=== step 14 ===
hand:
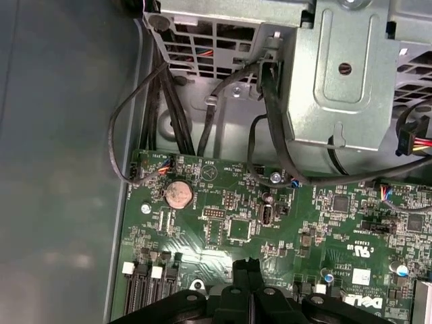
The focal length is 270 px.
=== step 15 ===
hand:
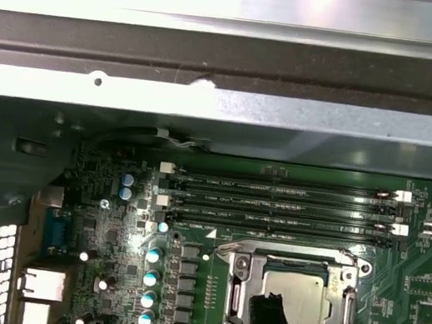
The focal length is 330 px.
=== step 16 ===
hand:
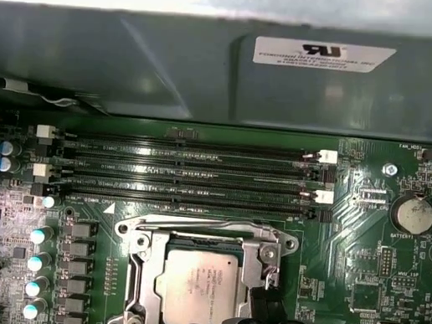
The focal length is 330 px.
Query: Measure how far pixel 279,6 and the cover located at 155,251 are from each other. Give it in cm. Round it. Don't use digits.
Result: sixteen centimetres
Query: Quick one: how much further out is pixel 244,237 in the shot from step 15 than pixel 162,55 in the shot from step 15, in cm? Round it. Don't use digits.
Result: fourteen centimetres
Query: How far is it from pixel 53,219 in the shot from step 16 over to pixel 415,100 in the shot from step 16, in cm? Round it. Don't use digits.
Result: nineteen centimetres
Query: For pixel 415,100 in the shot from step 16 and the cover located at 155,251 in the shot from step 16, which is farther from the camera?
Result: the cover located at 155,251 in the shot from step 16
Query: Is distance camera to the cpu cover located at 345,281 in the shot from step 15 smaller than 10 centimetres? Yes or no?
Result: no
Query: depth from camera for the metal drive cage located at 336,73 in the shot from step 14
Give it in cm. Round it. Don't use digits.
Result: twelve centimetres
